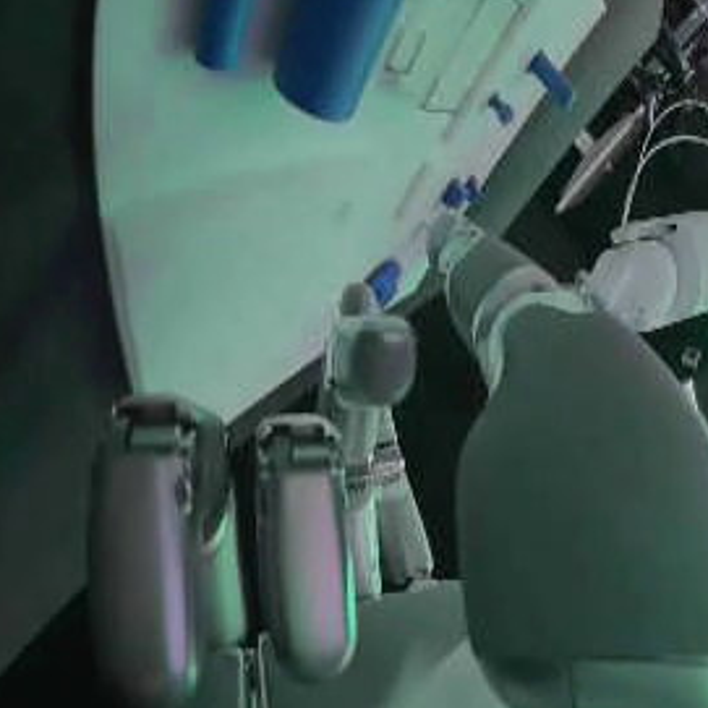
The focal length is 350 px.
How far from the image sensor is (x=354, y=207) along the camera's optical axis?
23.5cm

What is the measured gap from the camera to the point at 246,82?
0.116 m

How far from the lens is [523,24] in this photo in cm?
17.8

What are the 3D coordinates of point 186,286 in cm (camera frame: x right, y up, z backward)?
(-8.4, 2.7, -16.8)

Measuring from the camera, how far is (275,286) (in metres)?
0.231

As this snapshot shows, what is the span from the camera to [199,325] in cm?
19.6

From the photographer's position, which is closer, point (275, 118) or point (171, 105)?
point (171, 105)

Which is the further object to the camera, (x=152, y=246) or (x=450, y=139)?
(x=450, y=139)

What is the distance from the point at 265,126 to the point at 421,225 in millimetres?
234

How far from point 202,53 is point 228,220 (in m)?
0.075

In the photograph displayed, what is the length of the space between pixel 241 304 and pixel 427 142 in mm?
154

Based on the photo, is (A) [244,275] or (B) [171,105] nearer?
(B) [171,105]

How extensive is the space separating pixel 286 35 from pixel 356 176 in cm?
10.8

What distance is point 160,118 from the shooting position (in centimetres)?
10.2

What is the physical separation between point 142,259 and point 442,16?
154mm

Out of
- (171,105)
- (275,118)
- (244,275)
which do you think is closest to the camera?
(171,105)

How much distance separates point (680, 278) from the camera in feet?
0.897

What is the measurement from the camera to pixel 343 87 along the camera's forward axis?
10.8 centimetres

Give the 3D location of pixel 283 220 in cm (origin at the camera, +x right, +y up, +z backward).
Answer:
(-4.0, 5.9, -19.1)

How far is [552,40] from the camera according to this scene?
218 mm

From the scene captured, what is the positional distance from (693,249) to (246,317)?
455mm

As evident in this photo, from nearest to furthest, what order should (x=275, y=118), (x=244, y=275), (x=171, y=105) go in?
(x=171, y=105)
(x=275, y=118)
(x=244, y=275)

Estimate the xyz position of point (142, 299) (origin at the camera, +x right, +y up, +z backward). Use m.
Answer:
(-0.098, 0.021, -0.149)
